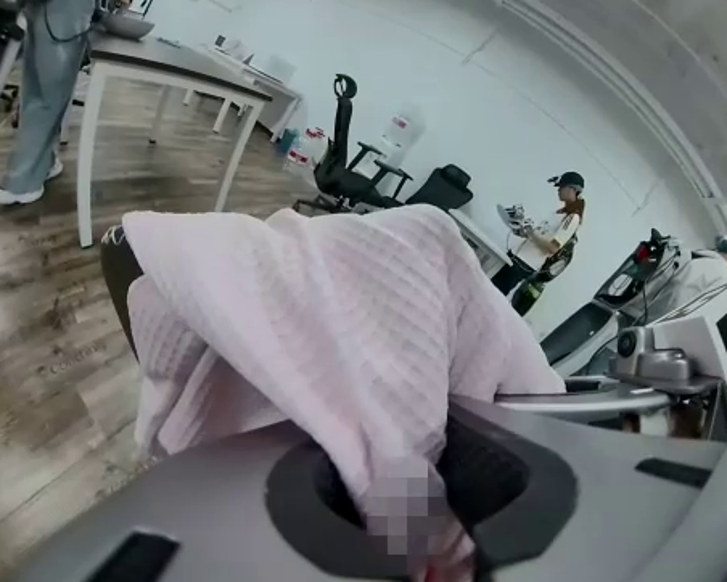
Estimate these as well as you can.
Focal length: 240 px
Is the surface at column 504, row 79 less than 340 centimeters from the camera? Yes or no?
yes

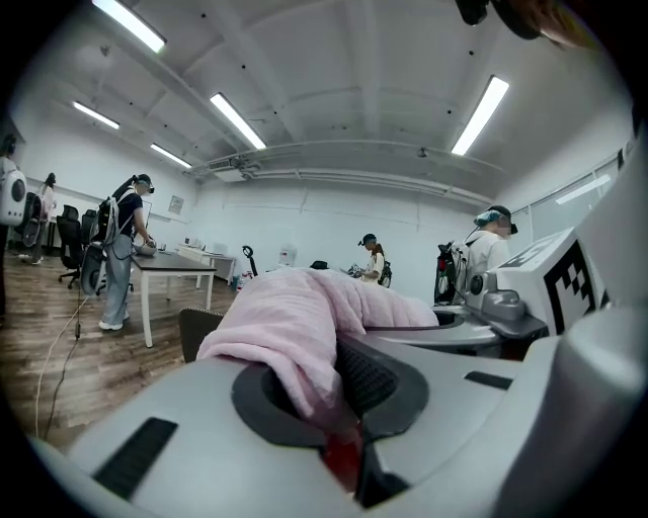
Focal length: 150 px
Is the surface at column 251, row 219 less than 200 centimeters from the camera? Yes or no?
no

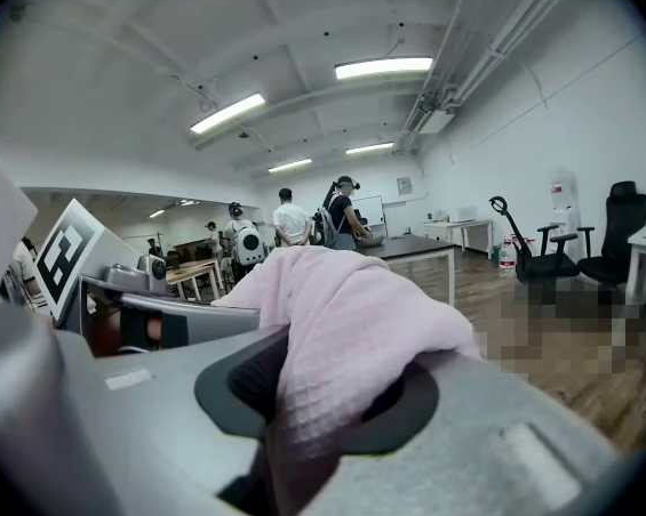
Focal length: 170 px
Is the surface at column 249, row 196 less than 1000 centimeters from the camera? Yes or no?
yes

